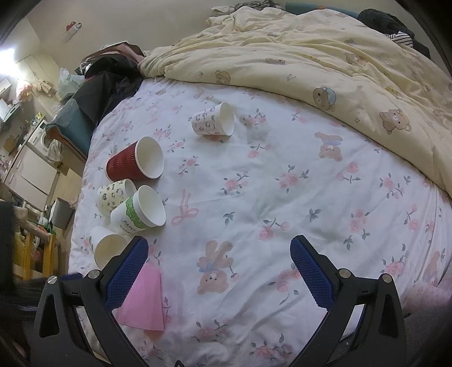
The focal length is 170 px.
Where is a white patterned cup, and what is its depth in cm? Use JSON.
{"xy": [215, 120], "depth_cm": 31.2}
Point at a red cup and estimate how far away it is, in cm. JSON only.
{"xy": [140, 161], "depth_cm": 30.5}
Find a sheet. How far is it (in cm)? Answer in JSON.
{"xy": [292, 171], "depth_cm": 25.6}
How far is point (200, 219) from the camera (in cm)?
26.8
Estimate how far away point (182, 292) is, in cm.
21.1
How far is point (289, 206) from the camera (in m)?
0.23
